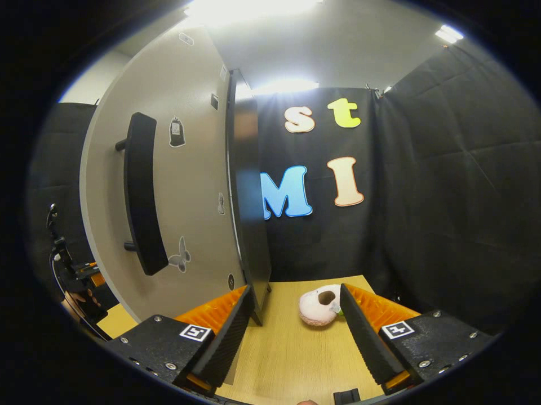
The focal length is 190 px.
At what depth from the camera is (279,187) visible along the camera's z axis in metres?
0.30

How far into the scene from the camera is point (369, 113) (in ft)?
0.93

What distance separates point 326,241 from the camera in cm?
28.3

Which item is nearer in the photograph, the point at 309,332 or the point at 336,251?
the point at 309,332

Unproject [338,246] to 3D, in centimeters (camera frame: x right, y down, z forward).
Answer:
(11.4, 8.5, 27.8)

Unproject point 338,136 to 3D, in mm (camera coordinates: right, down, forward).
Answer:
(120, -140, 292)

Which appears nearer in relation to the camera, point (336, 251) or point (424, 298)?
point (424, 298)

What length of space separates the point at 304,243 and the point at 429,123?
29.7cm

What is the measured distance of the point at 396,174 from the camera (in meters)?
0.23

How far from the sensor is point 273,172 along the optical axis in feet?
1.00

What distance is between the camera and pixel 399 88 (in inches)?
7.52

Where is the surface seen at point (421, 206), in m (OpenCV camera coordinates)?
(0.206, 0.004, 0.184)

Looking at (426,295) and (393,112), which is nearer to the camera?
(426,295)

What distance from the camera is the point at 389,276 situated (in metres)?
0.23

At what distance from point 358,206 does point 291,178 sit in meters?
0.13

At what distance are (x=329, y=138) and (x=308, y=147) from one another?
4.4 centimetres

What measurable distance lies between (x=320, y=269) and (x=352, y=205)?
13.9 centimetres

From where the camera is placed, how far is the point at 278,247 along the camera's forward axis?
29.8 cm

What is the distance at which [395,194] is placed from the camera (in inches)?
9.22

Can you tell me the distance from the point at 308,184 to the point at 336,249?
0.14 meters

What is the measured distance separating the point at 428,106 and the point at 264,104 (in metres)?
0.31
